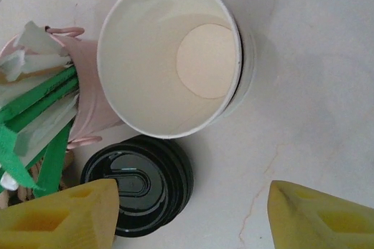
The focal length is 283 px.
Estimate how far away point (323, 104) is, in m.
0.247
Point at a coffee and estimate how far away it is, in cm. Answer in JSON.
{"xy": [151, 64], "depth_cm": 21.4}
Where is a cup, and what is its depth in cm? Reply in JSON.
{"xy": [169, 56], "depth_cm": 23.9}
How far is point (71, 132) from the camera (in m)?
0.206
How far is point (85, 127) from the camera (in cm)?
22.2
